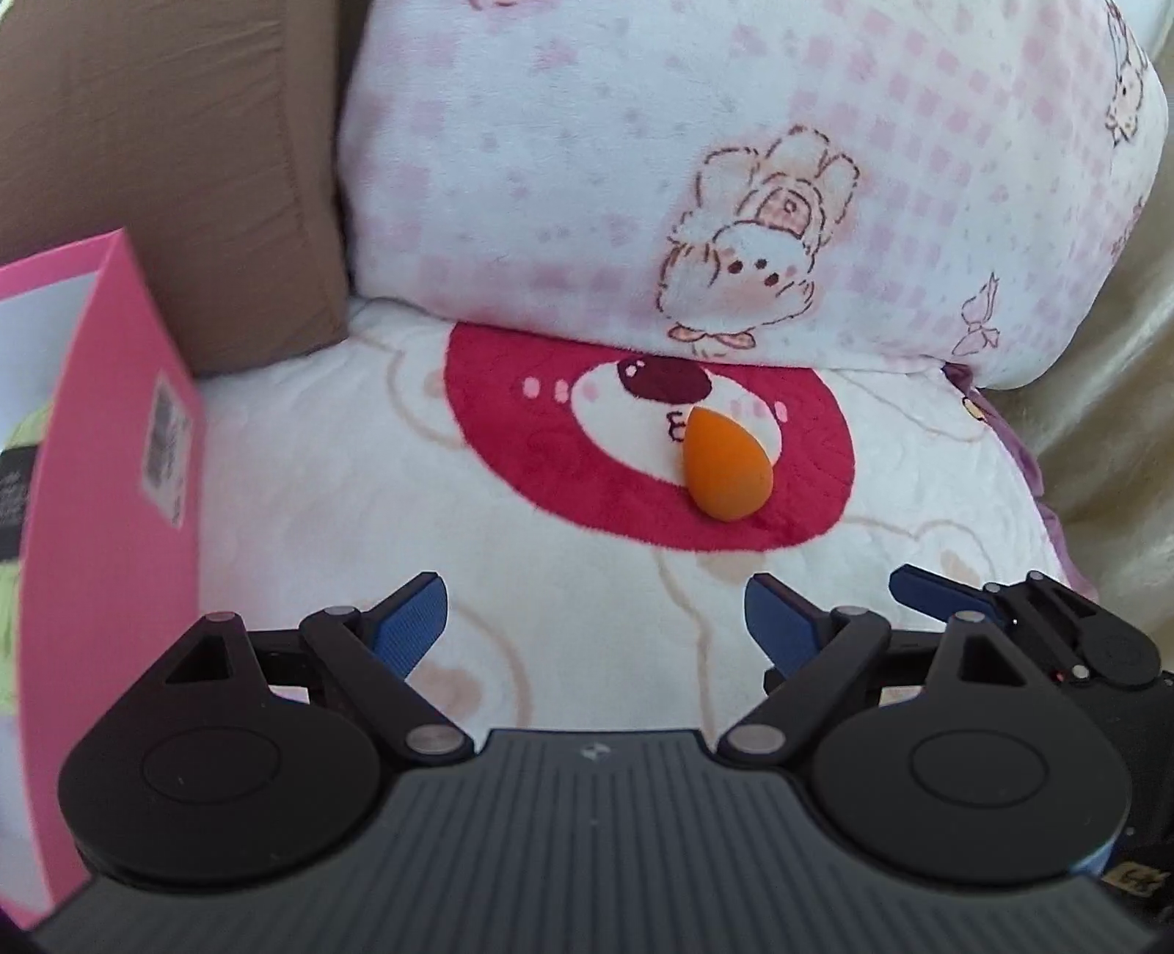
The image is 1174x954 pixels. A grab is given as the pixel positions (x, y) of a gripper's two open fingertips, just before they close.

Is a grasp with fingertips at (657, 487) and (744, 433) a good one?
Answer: Yes

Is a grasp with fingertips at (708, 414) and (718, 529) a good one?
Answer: Yes

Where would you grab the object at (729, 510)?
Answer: [[685, 407], [756, 531]]

